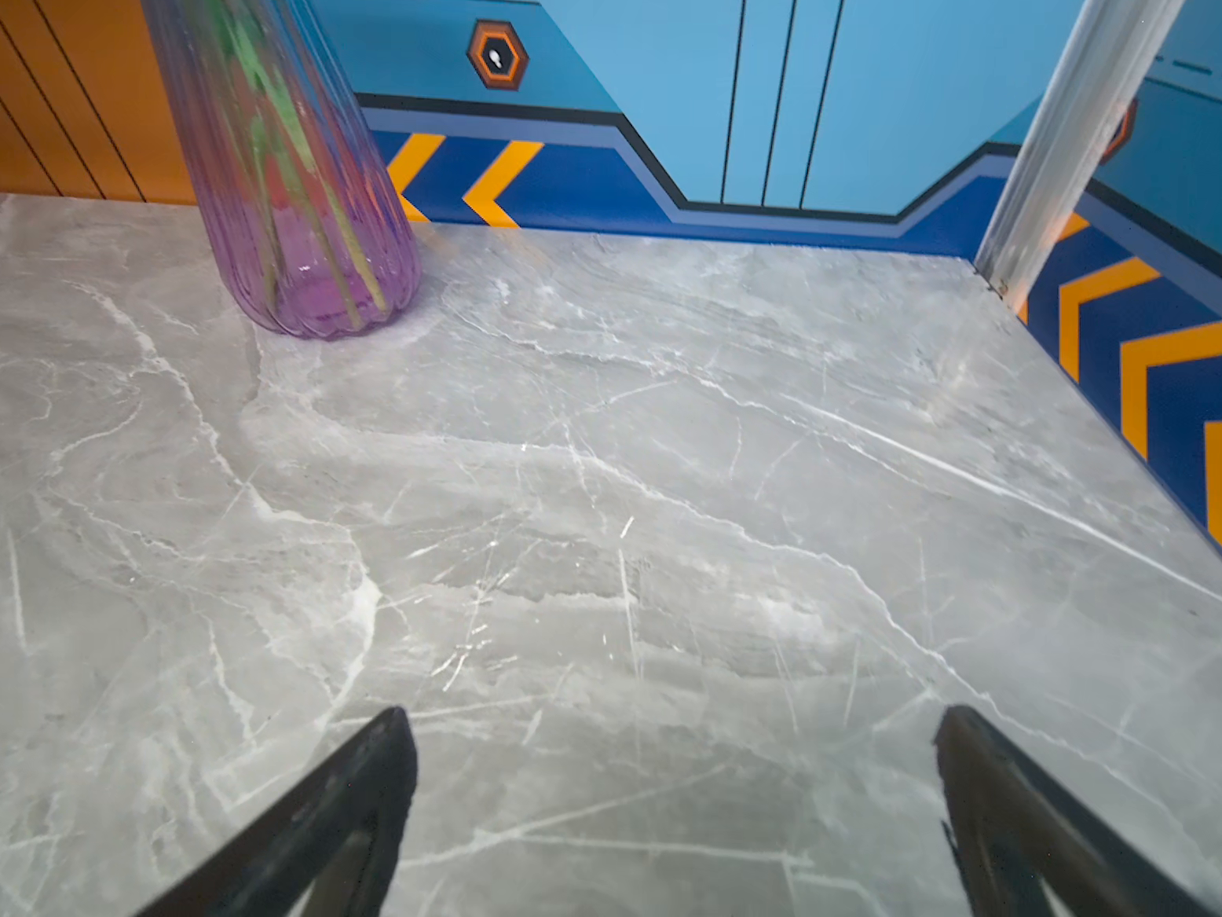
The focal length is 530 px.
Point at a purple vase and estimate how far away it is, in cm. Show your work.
Pixel: (312, 240)
Endpoints: (189, 172), (360, 115)
Span in the image = sqrt((360 - 189)**2 + (172 - 115)**2) = 180 px
Physical span ~ 9.1 cm
Depth = focal length * physical span / span in the image = 530 * 9.1 / 180 = 26.8 cm
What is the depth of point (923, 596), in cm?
22.2
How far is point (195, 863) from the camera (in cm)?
14.7
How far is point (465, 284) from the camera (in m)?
0.378
